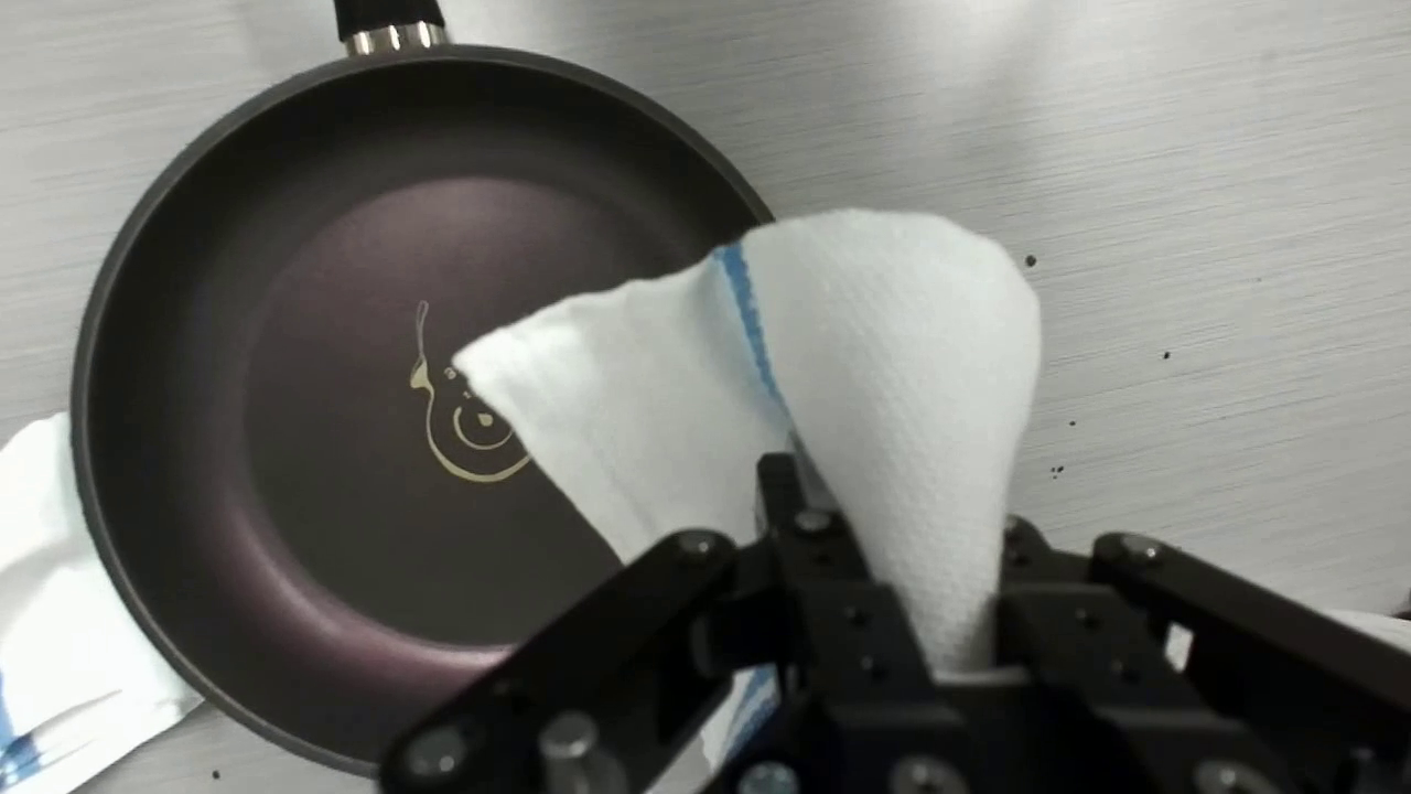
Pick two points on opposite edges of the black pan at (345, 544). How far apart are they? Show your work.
Actual span ~ 30.5 cm
Opposite edges: (229, 713), (518, 52)
Span in pixels = sqrt((518 - 229)**2 + (713 - 52)**2) = 721 px
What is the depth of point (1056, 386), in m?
0.426
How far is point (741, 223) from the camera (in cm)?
35.6
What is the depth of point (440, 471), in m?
0.396
